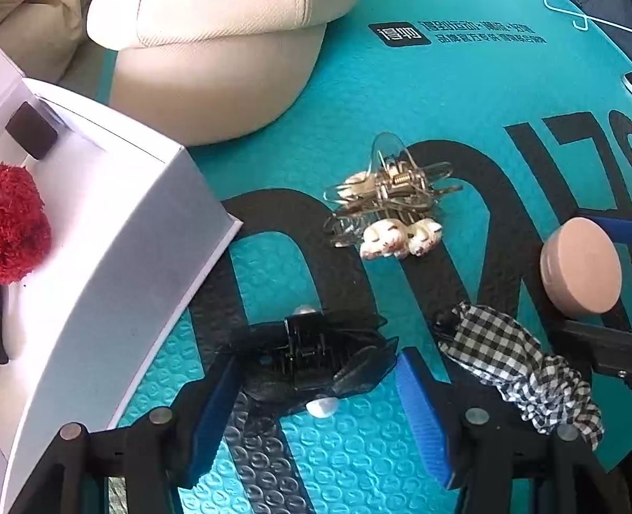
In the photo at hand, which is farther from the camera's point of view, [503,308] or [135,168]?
[135,168]

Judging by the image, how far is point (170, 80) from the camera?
0.475 feet

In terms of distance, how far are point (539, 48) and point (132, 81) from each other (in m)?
0.331

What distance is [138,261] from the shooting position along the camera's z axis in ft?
0.329

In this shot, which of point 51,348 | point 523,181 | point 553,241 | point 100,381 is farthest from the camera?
point 523,181

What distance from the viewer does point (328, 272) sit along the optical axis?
142mm

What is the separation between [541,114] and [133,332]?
26.7 centimetres

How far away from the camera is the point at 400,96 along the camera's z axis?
177 mm

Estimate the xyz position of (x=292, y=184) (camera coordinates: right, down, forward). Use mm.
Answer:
(-12, -35, 158)

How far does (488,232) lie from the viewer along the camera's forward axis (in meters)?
0.145

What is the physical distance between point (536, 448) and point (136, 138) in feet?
0.522

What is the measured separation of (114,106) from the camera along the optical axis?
157mm

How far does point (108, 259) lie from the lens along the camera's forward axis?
0.286 feet

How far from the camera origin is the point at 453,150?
162 mm

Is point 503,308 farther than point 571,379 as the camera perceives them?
Yes

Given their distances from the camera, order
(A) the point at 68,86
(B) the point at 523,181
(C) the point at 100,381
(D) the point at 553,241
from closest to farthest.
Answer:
(C) the point at 100,381, (D) the point at 553,241, (B) the point at 523,181, (A) the point at 68,86

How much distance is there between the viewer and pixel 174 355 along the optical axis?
0.427ft

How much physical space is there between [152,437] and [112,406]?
76 mm

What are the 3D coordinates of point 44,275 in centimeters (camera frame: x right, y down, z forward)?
(-16.2, 0.9, 14.7)

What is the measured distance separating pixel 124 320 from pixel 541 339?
17.8cm

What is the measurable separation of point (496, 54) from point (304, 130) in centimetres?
17.7

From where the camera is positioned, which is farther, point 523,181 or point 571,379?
point 523,181

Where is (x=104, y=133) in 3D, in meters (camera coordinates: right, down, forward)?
(-0.109, -0.064, 0.136)
